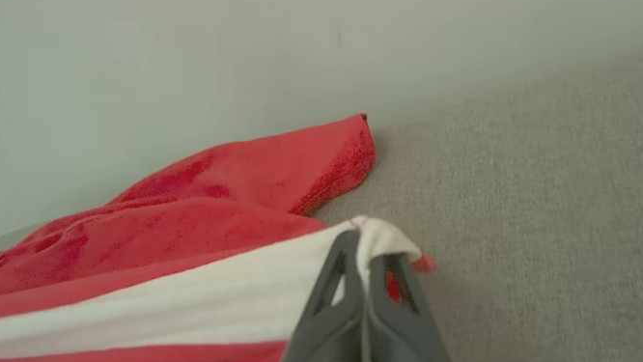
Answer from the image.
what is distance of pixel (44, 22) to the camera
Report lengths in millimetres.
507 millimetres
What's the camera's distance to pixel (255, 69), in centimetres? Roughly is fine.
49 centimetres
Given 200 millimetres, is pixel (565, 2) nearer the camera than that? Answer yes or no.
no
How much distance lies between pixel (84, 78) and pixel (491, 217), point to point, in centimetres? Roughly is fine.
48 centimetres
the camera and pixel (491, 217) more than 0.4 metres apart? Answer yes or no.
no
